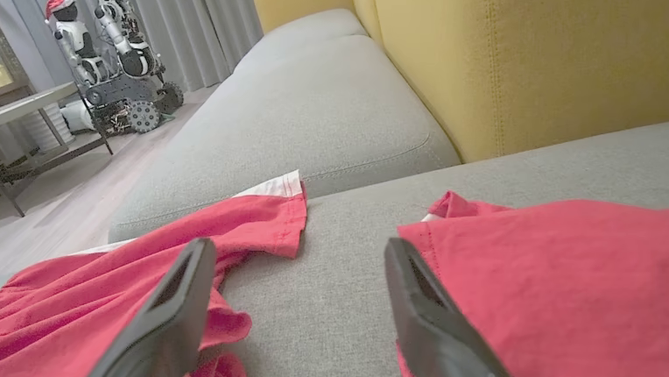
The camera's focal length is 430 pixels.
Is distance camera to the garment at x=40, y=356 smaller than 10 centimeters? No
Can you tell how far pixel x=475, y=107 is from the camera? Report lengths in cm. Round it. 57 centimeters or so.
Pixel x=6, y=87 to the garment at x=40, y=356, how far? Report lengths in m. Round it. approx 3.01 meters
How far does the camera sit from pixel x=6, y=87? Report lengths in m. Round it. 2.52 meters, roughly.
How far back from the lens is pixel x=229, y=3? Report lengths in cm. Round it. 336 centimeters, roughly.
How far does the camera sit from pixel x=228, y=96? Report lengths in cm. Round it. 111 centimeters.
